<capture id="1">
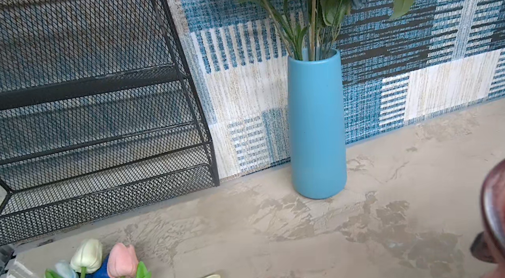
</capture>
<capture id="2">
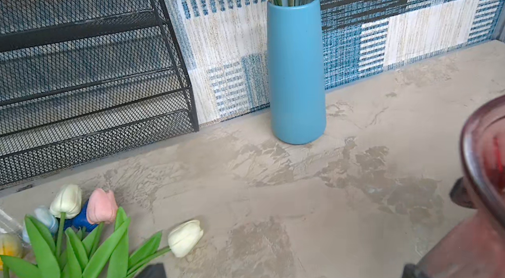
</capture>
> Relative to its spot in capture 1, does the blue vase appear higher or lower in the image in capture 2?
Higher.
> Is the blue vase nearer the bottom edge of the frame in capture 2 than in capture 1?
No.
